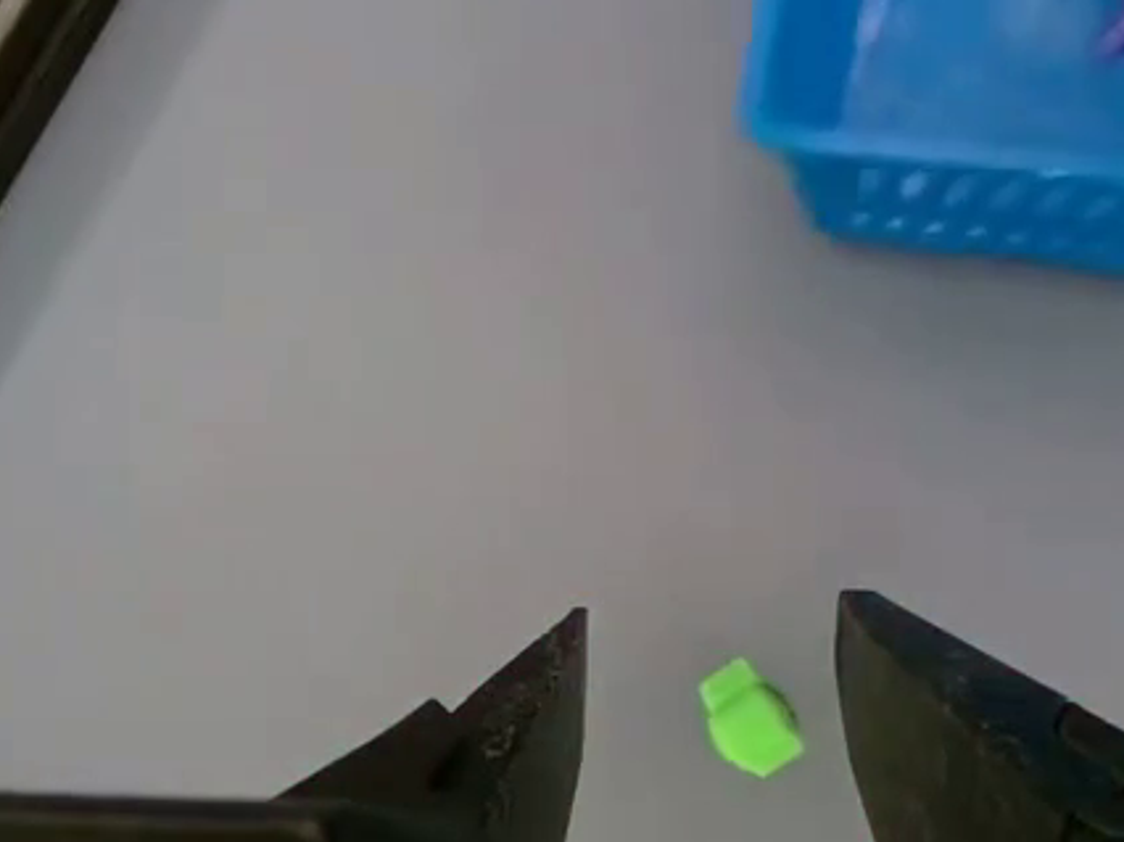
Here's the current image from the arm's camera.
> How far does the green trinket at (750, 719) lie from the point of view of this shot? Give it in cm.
15 centimeters.
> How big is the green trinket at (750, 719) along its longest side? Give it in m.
0.02 meters.
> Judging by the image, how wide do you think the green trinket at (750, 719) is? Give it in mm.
15 millimeters.
